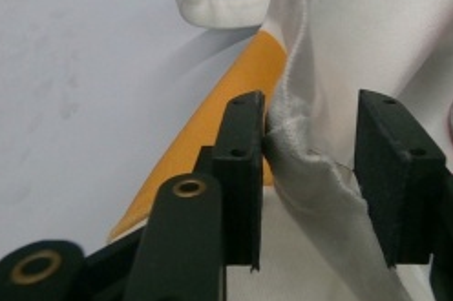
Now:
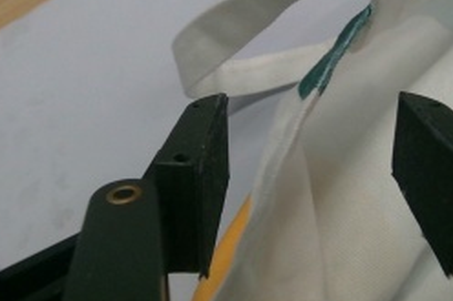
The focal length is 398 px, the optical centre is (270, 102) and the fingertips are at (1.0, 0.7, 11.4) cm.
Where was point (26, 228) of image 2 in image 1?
[37, 117]
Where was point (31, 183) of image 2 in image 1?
[46, 81]
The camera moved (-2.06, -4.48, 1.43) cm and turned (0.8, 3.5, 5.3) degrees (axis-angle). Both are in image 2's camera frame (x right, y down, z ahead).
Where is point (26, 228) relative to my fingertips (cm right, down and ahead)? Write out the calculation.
Same point in image 1: (37, 117)
Lens distortion: small
Without the rotation = (37, 117) rotated by (-0.8, -3.5, -5.3) degrees = (6, 147)
Parallax in y = 147 - 228 = -81 px
Pixels from centre = 147 - 102 = 45 px
Depth = (focal length × move down - pixels from centre × move ahead) / parallax = (398 × (-4.48) - 45 × 1.43) / (-81) = (-1783.04 - 64.35) / (-81) = -1847.39 / (-81) = 22.8 cm
Right of the camera ≈ -14.2 cm
Down from the camera ≈ 7.3 cm
Offset = (right, down, depth) - fingertips = (-14.2, 7.3, 22.8) - (1.0, 0.7, 11.4) = (-15.2, 6.6, 11.4) cm
Is that point where the fingertips would close? no
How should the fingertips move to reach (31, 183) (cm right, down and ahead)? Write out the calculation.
Same point in image 1: (46, 81)
Lens distortion: small
Without the rotation = (46, 81) rotated by (-0.8, -3.5, -5.3) degrees = (12, 109)
Parallax in y = 109 - 183 = -74 px
Pixels from centre = 109 - 102 = 7 px
Depth = (focal length × move down - pixels from centre × move ahead) / parallax = (398 × (-4.48) - 7 × 1.43) / (-74) = (-1783.04 - 10.01) / (-74) = -1793.05 / (-74) = 24.2 cm
Right of the camera ≈ -14.7 cm
Down from the camera ≈ 5.0 cm
Offset = (right, down, depth) - fingertips = (-14.7, 5.0, 24.2) - (1.0, 0.7, 11.4) = (-15.7, 4.3, 12.8) cm
Is that point where the fingertips would close? no
